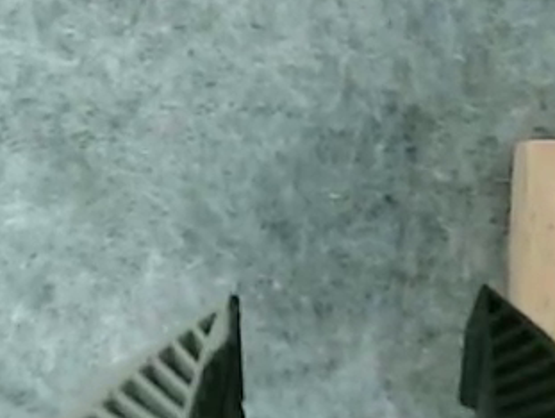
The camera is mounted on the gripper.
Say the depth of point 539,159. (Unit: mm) 152
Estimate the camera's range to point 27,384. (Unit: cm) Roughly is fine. 15
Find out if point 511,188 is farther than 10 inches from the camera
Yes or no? no
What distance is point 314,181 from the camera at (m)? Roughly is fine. 0.15
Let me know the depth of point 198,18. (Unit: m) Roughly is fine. 0.15
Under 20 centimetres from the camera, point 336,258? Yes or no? yes
